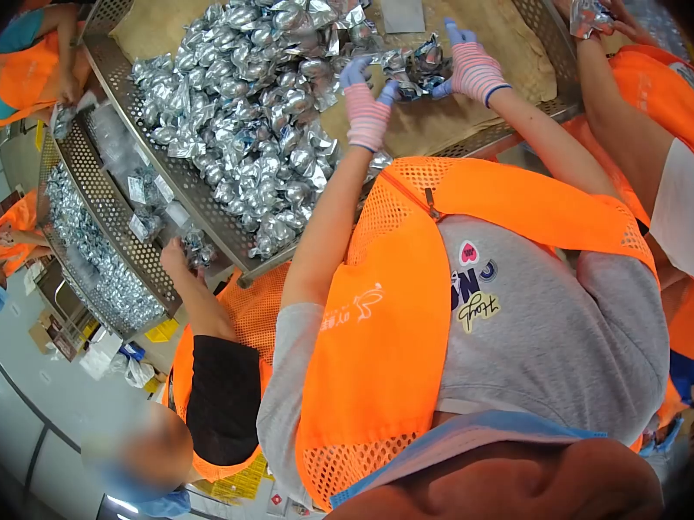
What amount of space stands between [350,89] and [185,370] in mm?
621

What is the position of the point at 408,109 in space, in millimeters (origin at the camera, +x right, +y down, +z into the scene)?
(118, -286, 440)

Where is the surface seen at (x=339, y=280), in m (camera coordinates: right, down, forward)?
(-0.008, 0.022, 0.288)

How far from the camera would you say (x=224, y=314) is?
1.700 ft

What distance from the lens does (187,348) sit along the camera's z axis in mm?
480

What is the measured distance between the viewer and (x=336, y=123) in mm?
489

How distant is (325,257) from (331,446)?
0.24 m

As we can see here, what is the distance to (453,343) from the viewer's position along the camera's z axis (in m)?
0.18

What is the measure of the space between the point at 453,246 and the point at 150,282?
0.84 meters

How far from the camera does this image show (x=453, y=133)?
1.492ft

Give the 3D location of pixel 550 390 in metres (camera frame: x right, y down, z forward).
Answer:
(0.134, 0.086, 0.120)

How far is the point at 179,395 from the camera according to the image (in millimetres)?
440

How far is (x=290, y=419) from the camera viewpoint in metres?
0.21

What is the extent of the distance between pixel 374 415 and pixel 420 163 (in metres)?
0.27

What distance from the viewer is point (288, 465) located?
18.7 centimetres

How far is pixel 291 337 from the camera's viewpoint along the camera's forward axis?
0.940 ft
